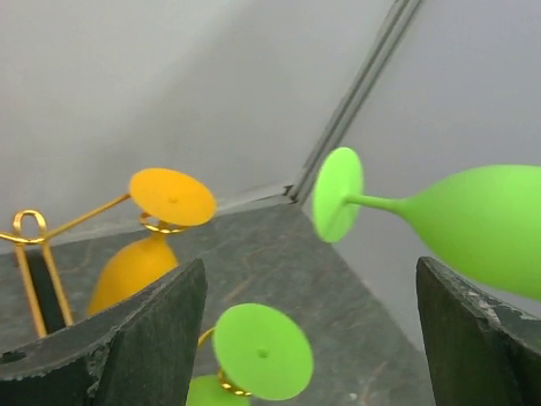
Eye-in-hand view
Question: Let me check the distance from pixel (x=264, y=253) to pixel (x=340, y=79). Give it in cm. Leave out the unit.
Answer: 33.9

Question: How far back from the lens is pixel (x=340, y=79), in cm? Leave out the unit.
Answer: 80.0

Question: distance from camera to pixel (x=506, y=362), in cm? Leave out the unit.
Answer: 7.4

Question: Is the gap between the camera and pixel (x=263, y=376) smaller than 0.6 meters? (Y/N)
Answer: Y.

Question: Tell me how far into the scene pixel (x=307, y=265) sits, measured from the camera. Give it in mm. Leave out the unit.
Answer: 819

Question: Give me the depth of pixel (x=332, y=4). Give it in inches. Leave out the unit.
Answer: 25.6

